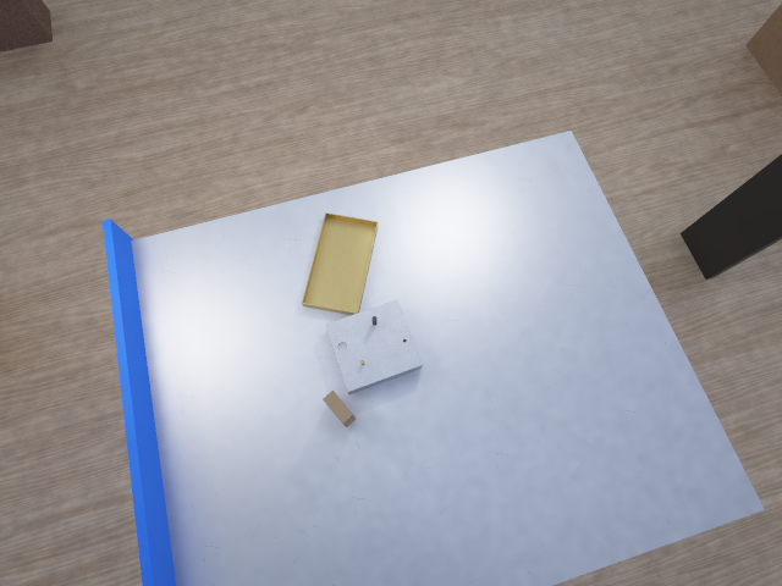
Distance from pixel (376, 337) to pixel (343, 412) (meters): 0.20m
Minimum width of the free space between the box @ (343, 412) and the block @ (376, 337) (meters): 0.02m
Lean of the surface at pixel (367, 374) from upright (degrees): 90 deg
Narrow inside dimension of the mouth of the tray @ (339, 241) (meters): 0.14m
